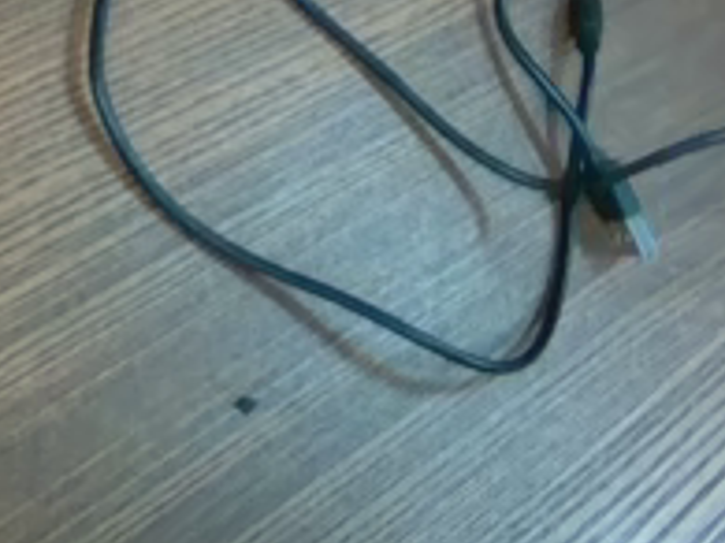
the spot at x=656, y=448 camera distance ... 36.2 centimeters
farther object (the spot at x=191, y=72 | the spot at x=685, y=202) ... the spot at x=685, y=202
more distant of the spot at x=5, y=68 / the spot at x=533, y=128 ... the spot at x=533, y=128
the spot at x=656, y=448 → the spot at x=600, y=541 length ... 3.4 centimeters
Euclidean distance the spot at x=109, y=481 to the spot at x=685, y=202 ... 20.8 centimeters
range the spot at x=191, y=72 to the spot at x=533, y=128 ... 11.0 centimeters
